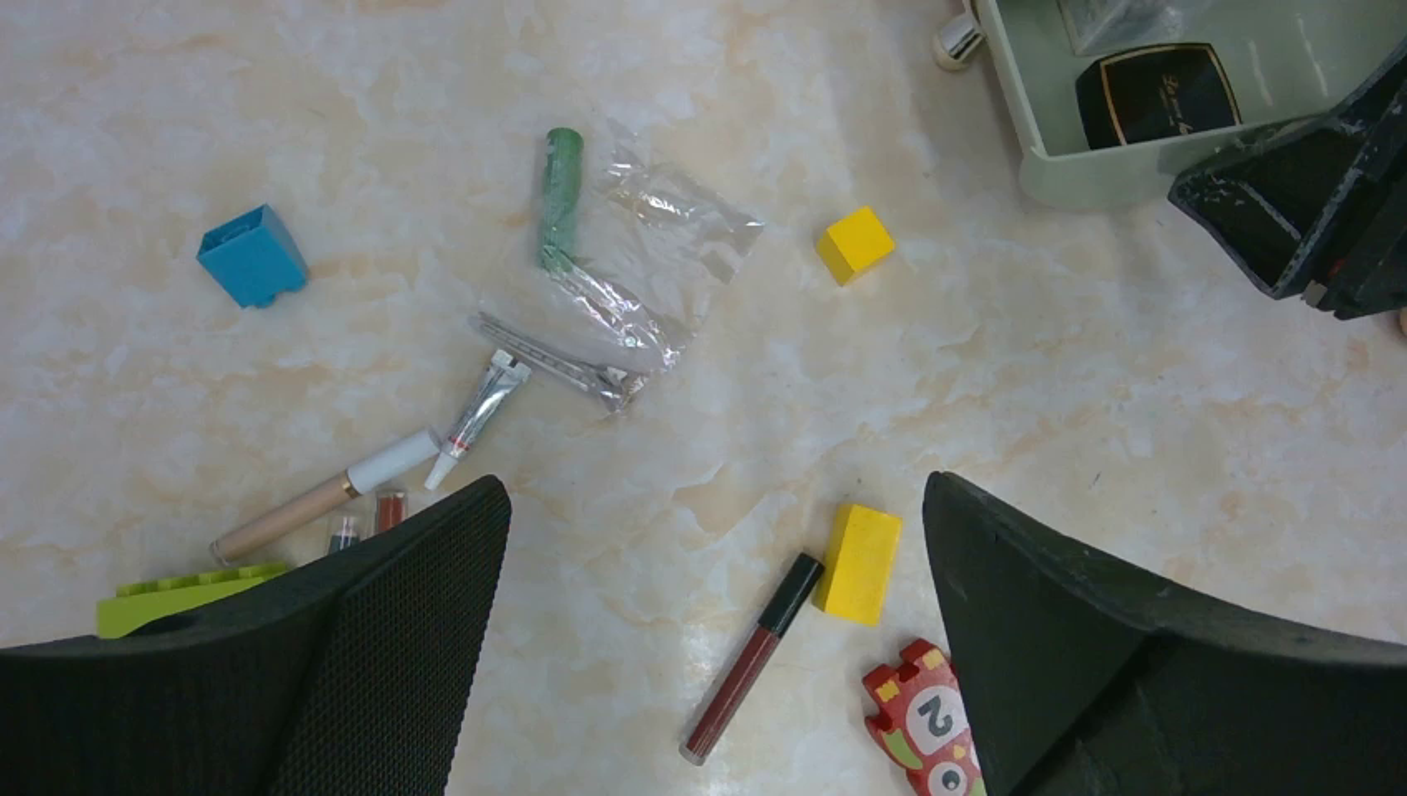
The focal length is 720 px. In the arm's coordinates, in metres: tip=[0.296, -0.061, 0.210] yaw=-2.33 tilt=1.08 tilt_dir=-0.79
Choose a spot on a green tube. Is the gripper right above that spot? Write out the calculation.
Green tube: pixel (564, 140)
Spot straight below the gripper: (684, 522)
Error right in the picture ≈ -0.061 m
Error up in the picture ≈ 0.179 m
Picture right, in the arm's axes = (cos(yaw), sin(yaw)) = (cos(-2.33), sin(-2.33)) = (-0.688, -0.725)
Picture up, in the arm's axes = (-sin(yaw), cos(yaw)) = (0.725, -0.688)
Move = error right · picture right + error up · picture up = -0.061 · (-0.688, -0.725) + 0.179 · (0.725, -0.688) = (0.172, -0.079) m
Goal = tip + move = (0.296, -0.061) + (0.172, -0.079) = (0.468, -0.140) m
Distance to move = √(0.172² + (-0.079)²) = 0.189 m
Lined up (within 0.02 m)? 0.189 ≥ 0.02, so no
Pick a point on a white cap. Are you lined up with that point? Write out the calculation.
White cap: pixel (397, 456)
Spot straight below the gripper: (684, 522)
Error right in the picture ≈ -0.130 m
Error up in the picture ≈ 0.027 m
Picture right, in the arm's axes = (cos(yaw), sin(yaw)) = (cos(-2.33), sin(-2.33)) = (-0.688, -0.725)
Picture up, in the arm's axes = (-sin(yaw), cos(yaw)) = (0.725, -0.688)
Move = error right · picture right + error up · picture up = -0.130 · (-0.688, -0.725) + 0.027 · (0.725, -0.688) = (0.109, 0.076) m
Goal = tip + move = (0.296, -0.061) + (0.109, 0.076) = (0.405, 0.015) m
Distance to move = √(0.109² + 0.076²) = 0.133 m
Lined up (within 0.02 m)? 0.133 ≥ 0.02, so no
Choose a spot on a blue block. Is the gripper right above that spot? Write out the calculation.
Blue block: pixel (251, 257)
Spot straight below the gripper: (684, 522)
Error right in the picture ≈ -0.194 m
Error up in the picture ≈ 0.112 m
Picture right, in the arm's axes = (cos(yaw), sin(yaw)) = (cos(-2.33), sin(-2.33)) = (-0.688, -0.725)
Picture up, in the arm's axes = (-sin(yaw), cos(yaw)) = (0.725, -0.688)
Move = error right · picture right + error up · picture up = -0.194 · (-0.688, -0.725) + 0.112 · (0.725, -0.688) = (0.215, 0.064) m
Goal = tip + move = (0.296, -0.061) + (0.215, 0.064) = (0.511, 0.003) m
Distance to move = √(0.215² + 0.064²) = 0.224 m
Lined up (within 0.02 m)? 0.224 ≥ 0.02, so no
